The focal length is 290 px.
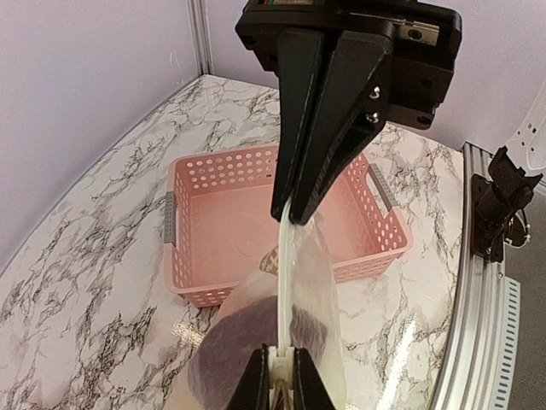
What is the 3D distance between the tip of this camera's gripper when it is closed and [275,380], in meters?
0.01

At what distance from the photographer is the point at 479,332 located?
32.5 centimetres

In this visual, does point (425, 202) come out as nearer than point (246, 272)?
No

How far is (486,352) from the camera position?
0.30 meters

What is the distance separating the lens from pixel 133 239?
0.42 m

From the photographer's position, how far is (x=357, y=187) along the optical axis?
45.2 centimetres

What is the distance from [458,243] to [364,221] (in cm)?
17.3

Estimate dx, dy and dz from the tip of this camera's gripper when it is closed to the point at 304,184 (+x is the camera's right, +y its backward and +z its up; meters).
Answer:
(0.009, -0.018, 0.063)

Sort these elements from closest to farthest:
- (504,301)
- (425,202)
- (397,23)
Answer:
(397,23), (504,301), (425,202)

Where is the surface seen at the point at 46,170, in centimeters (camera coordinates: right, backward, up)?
(-44.9, -43.0, 7.8)

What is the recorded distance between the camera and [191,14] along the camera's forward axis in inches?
23.90

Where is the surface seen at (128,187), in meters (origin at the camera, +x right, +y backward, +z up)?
(-0.276, -0.480, 0.043)

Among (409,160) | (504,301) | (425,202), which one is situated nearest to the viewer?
(504,301)

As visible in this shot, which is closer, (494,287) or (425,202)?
(494,287)

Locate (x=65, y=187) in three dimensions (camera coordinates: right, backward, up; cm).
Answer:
(-43.9, -48.1, 4.8)

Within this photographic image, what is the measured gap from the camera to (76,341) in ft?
1.02

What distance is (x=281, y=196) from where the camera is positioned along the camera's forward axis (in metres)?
0.11

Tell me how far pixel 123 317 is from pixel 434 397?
16.90 inches

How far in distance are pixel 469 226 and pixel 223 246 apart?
0.42 m

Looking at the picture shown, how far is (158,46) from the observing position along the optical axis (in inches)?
22.47

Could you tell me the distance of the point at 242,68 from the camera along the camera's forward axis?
0.70 meters

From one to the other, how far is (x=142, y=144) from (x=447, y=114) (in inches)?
26.59

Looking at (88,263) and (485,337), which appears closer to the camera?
(485,337)

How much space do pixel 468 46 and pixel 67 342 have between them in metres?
0.86

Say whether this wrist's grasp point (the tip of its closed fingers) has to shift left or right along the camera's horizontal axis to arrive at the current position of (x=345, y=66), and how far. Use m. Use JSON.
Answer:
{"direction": "right", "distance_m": 0.024}

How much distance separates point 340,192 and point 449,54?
0.37 meters

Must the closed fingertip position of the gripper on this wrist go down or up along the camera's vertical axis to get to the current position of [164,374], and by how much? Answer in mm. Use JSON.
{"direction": "down", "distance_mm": 151}
